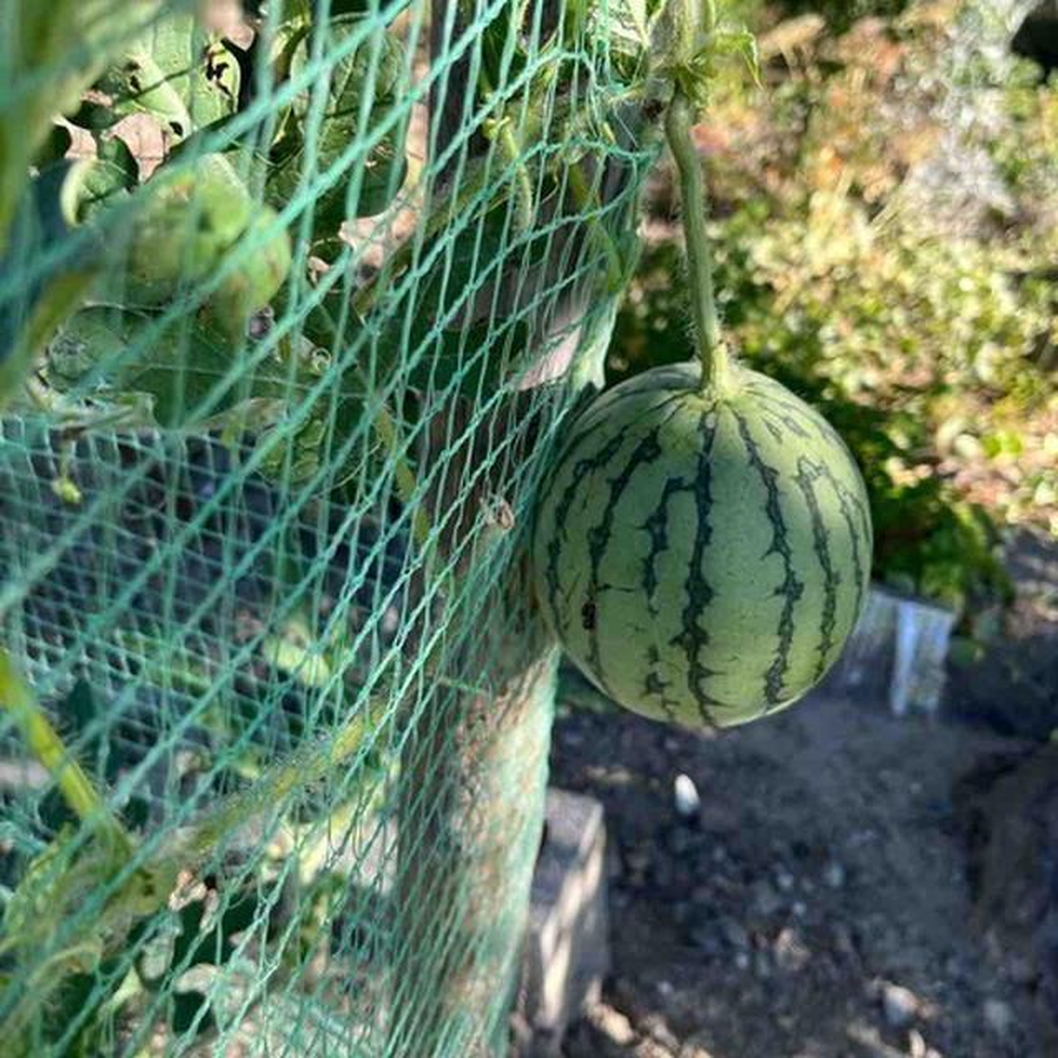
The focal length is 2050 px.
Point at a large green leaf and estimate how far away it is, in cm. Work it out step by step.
Position in the image: (344, 131)
Opposite edges: (319, 237), (379, 30)
Apparent size = √((379 - 319)² + (237 - 30)²) = 216 px
Actual size ≈ 7.4 cm
Depth = focal length · actual size / apparent size = 2050 · 7.4 / 216 = 70.2 cm
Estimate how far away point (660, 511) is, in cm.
82.2
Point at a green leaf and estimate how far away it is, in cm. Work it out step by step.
Position in the image: (154, 364)
Opposite edges: (52, 343), (283, 390)
Apparent size = √((283 - 52)² + (390 - 343)²) = 236 px
Actual size ≈ 7.6 cm
Depth = focal length · actual size / apparent size = 2050 · 7.6 / 236 = 66.0 cm
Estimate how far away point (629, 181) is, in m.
0.868
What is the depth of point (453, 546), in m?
0.846
